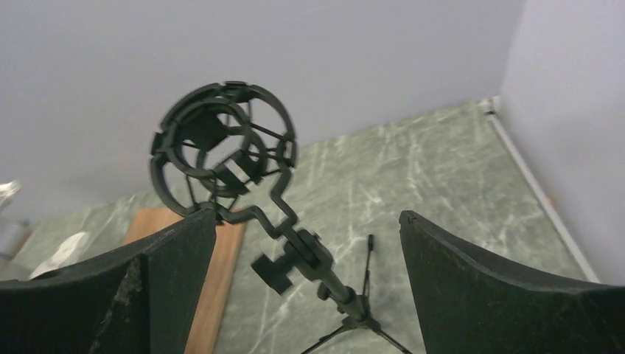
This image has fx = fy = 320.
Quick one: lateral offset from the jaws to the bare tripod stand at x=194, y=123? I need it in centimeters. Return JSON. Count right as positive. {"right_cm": -7.4}
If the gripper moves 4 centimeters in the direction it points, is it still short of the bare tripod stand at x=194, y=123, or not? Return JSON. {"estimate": true}
